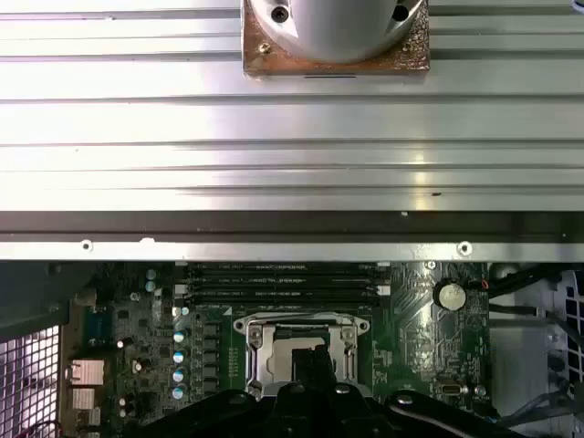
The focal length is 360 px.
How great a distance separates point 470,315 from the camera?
0.943ft

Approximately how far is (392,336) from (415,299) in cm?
3.4

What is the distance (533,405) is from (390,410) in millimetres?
271

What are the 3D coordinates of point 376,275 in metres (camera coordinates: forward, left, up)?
(0.289, -0.069, -0.042)

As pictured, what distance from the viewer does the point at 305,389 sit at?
11.2 centimetres

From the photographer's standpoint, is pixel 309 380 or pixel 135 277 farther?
pixel 135 277

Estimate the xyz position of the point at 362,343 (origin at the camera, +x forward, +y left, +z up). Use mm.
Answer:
(287, -58, -96)

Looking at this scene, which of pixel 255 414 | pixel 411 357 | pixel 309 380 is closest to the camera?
pixel 255 414

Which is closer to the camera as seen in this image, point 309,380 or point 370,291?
point 309,380

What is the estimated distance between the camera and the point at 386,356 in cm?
28.7

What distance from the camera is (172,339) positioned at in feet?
0.951

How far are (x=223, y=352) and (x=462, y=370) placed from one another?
7.49 inches

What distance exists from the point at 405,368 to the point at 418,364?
0.011 meters

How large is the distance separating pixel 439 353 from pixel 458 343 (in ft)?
0.057

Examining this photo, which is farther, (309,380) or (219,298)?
(219,298)

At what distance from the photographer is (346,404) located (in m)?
0.102

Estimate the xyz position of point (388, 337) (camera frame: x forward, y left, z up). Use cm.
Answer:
(28.7, -7.8, -9.1)

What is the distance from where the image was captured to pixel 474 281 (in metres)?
0.289

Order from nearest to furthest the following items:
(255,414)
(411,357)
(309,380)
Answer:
(255,414), (309,380), (411,357)

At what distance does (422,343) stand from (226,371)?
6.20 inches

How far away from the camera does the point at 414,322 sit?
0.288 metres

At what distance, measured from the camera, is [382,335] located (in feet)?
0.943

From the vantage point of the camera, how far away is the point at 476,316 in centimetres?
28.7
